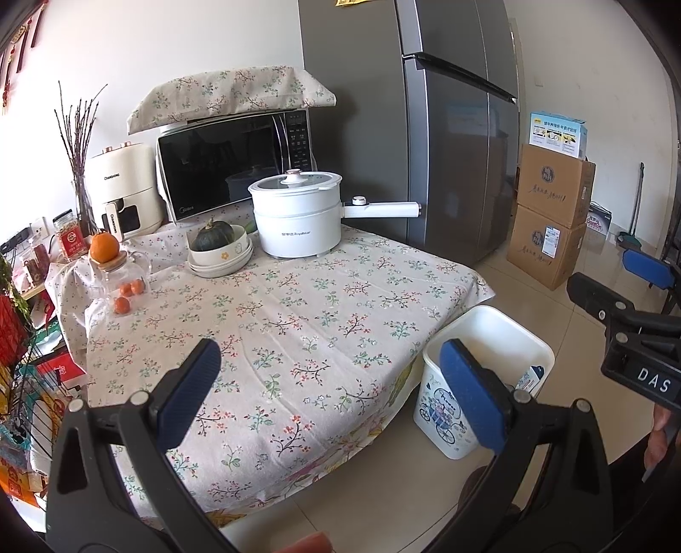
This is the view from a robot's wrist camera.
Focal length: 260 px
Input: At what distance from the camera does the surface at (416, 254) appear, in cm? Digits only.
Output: 61.8
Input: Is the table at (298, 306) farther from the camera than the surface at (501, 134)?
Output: No.
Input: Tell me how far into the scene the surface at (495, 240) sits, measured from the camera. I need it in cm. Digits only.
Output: 111.2
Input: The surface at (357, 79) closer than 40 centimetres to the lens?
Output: No.
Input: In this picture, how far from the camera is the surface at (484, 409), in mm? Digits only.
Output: 65
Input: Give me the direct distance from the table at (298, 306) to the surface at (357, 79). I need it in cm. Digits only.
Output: 72.8
